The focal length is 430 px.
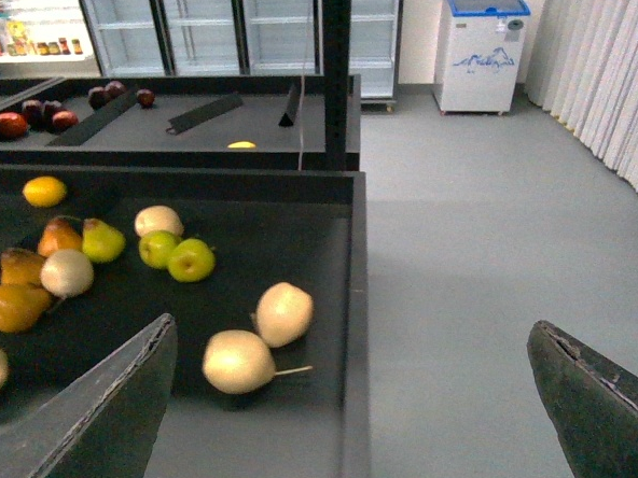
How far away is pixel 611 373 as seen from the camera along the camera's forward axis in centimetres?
7.8

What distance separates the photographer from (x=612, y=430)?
0.075 metres

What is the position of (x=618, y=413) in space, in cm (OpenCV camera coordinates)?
(5.2, 3.0, 7.4)

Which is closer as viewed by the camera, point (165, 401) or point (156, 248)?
point (165, 401)

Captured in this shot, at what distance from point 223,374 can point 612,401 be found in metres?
0.489

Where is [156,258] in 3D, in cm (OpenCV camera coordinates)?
(-28.4, 3.5, 74.9)

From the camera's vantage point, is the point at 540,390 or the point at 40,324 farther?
the point at 40,324

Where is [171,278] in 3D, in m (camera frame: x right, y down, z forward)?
(-0.263, 0.070, 0.765)

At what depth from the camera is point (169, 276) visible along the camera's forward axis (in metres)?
0.768

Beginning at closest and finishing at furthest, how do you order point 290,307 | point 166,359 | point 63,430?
point 63,430, point 166,359, point 290,307

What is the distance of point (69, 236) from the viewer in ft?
2.548

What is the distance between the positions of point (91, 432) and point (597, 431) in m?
0.089

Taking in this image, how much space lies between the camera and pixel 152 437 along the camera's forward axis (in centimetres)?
8.8

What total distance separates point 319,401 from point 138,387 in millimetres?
492

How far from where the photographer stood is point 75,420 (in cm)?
6.7

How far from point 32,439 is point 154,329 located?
30 mm

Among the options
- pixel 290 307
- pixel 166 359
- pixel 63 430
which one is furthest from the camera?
pixel 290 307

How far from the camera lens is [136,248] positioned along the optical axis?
838mm

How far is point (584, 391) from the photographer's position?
81 mm

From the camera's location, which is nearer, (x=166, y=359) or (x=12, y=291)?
(x=166, y=359)

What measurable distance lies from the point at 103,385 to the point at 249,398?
19.88 inches

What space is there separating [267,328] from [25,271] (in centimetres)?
43.0

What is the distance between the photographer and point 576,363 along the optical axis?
0.083m
